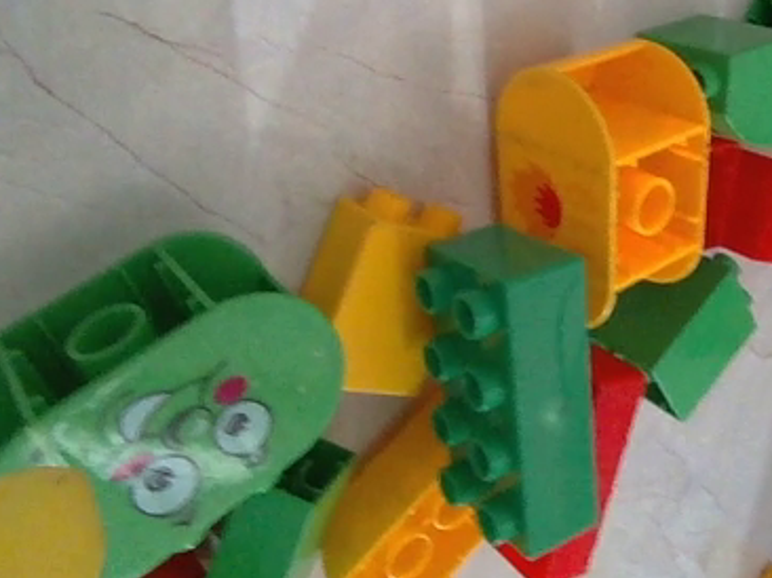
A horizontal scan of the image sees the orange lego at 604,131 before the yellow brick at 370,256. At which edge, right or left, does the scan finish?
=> Left
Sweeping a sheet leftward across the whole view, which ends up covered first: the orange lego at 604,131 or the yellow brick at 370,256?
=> The orange lego
